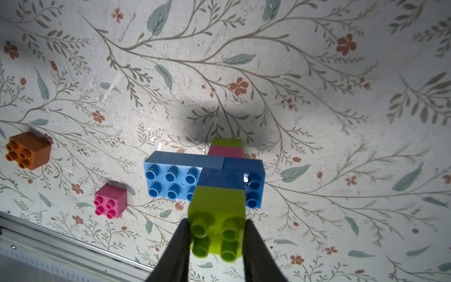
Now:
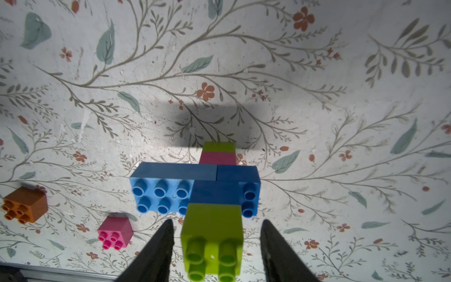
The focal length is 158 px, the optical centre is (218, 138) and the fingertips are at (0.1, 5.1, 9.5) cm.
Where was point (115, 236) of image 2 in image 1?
[111, 204]
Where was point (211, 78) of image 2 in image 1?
[248, 75]
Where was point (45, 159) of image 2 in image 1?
[62, 110]
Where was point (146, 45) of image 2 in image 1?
[196, 28]
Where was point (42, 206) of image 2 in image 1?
[43, 156]
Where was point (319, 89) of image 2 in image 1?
[343, 112]
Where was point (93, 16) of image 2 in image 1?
out of view
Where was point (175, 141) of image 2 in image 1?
[196, 125]
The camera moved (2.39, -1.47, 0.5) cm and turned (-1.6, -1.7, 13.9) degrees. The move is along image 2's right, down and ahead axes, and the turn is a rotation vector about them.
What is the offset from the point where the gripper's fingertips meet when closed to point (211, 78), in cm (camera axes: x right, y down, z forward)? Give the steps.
Same point in image 1: (248, 75)
Lens distortion: small
With the camera's turn undone = (248, 75) rotated by (1.6, 1.7, -13.9) degrees = (236, 64)
Disparity in x = 236 − 211 = 25 px
Pixels from centre = 236 − 218 = 18 px
Depth = (focal length × move right − pixels from centre × move ahead) / disparity = (158 × 2.39 − 18 × 0.5) / 25 = (377.62 − 9) / 25 = 368.62 / 25 = 14.7 cm
Right of the camera ≈ -0.7 cm
Down from the camera ≈ -5.2 cm
Offset = (right, down, depth) − fingertips = (-0.7, -5.2, 14.7) − (0.1, 5.1, 9.5) = (-0.8, -10.3, 5.2) cm
Between the fingers? no
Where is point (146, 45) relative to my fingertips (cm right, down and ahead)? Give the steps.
Same point in image 1: (196, 28)
Lens distortion: small, but non-square pixels can throw off triangulation
Depth ≈ 13.2 cm
Right of the camera ≈ -6.0 cm
Down from the camera ≈ -7.2 cm
Offset = (right, down, depth) − fingertips = (-6.0, -7.2, 13.2) − (0.1, 5.1, 9.5) = (-6.1, -12.3, 3.7) cm
Between the fingers? no
